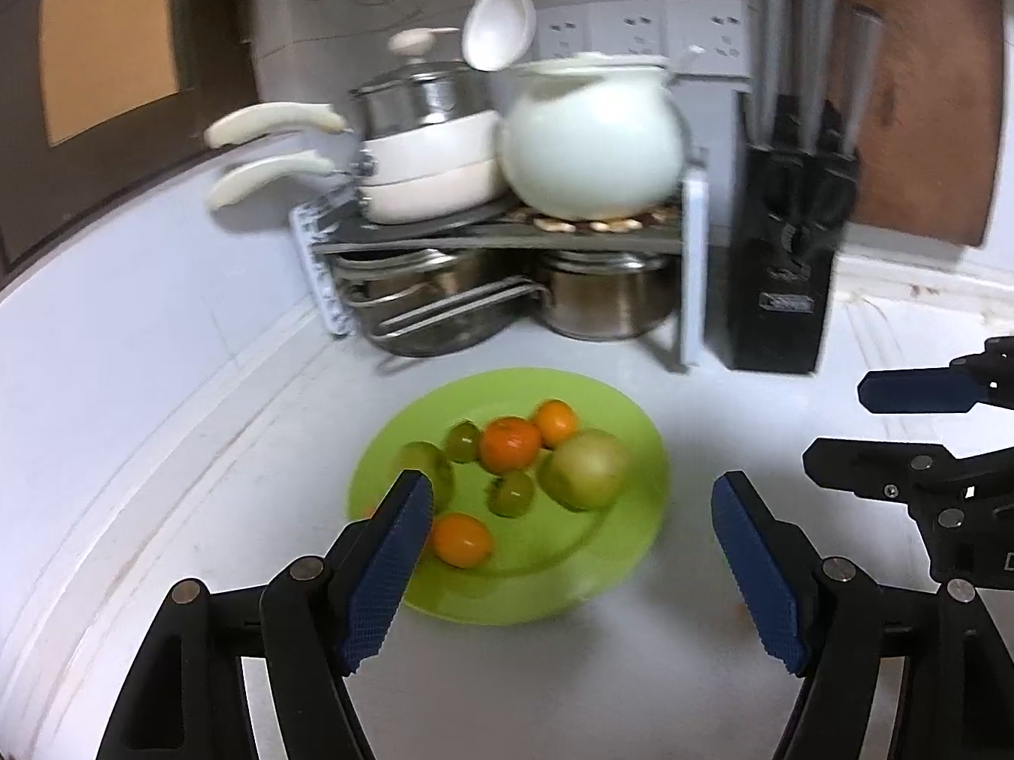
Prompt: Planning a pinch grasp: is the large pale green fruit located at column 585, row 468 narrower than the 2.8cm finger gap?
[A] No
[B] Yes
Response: [A] No

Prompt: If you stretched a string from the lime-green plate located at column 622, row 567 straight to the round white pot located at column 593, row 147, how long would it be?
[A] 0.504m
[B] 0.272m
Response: [B] 0.272m

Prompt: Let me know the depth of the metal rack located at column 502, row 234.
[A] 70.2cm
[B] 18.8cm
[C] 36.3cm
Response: [C] 36.3cm

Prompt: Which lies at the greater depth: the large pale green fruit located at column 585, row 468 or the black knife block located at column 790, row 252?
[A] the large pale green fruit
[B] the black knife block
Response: [B] the black knife block

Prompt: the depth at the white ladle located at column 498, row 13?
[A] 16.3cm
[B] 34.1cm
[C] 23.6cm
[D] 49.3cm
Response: [B] 34.1cm

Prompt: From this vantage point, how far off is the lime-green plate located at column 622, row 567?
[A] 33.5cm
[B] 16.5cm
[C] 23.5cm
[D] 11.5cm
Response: [C] 23.5cm

